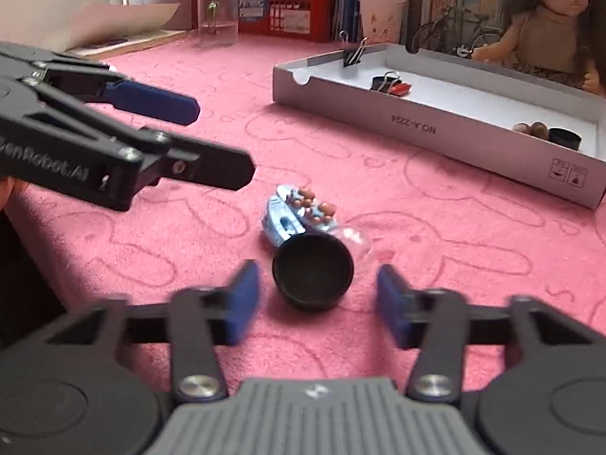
The black round lid at x=312, y=267 has a depth from the camera of 6.0 inches.
The distance of the black round lid at x=312, y=267 from the low white cardboard box at x=474, y=94 is about 14.7 inches.
The low white cardboard box is at a depth of 17.6 inches.
Measured across, the black round lid at x=312, y=267 comes to 1.2 inches.
